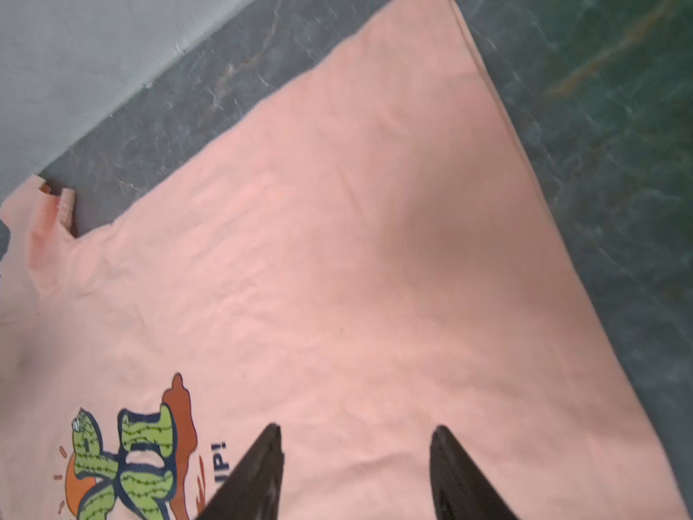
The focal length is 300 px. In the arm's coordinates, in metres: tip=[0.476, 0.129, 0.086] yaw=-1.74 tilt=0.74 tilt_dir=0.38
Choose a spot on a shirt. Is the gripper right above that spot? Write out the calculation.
Shirt: at (365, 277)
Going straight down, the gripper lands at: (412, 389)
Error right in the image ≈ -0.026 m
Error up in the image ≈ 0.056 m
Image right, in the arm's axes = (cos(yaw), sin(yaw)) = (cos(-1.74), sin(-1.74)) = (-0.168, -0.986)
Image up, in the arm's axes = (-sin(yaw), cos(yaw)) = (0.986, -0.168)
Move = error right × image right + error up × image up = -0.026 × (-0.168, -0.986) + 0.056 × (0.986, -0.168) = (0.060, 0.016) m
New position = tip + move = (0.476, 0.129) + (0.060, 0.016) = (0.536, 0.145) m
Distance to move = √(0.060² + 0.016²) = 0.062 m
Lined up (within 0.02 m)? 0.062 ≥ 0.02, so no
